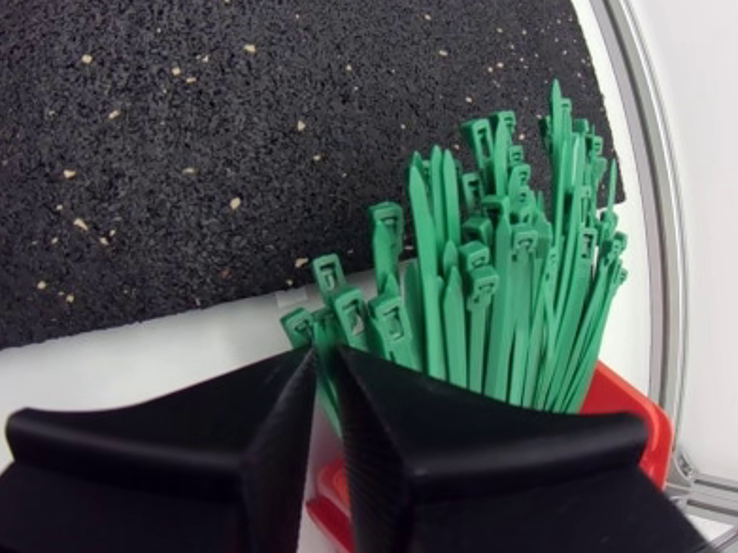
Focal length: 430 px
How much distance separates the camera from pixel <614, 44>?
360 millimetres
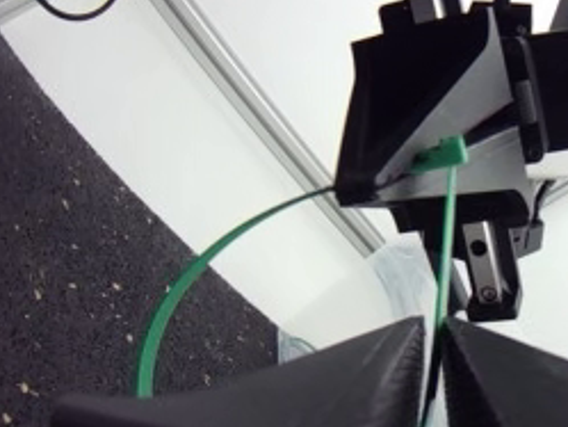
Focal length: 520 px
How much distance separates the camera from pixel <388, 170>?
159 millimetres
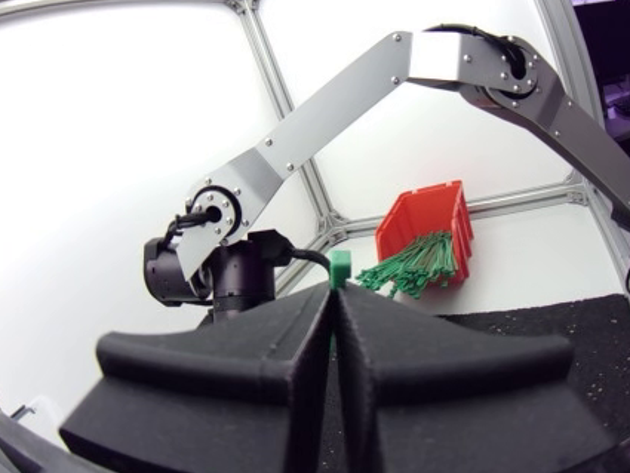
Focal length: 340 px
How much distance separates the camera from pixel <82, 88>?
458 millimetres
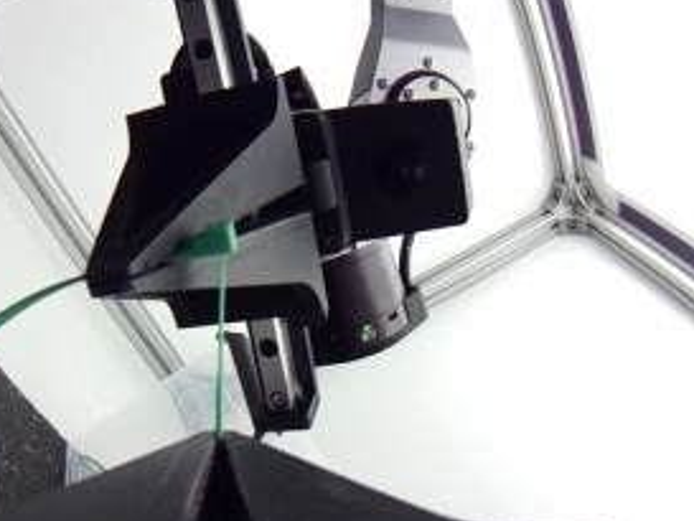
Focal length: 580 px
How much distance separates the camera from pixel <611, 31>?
733 millimetres
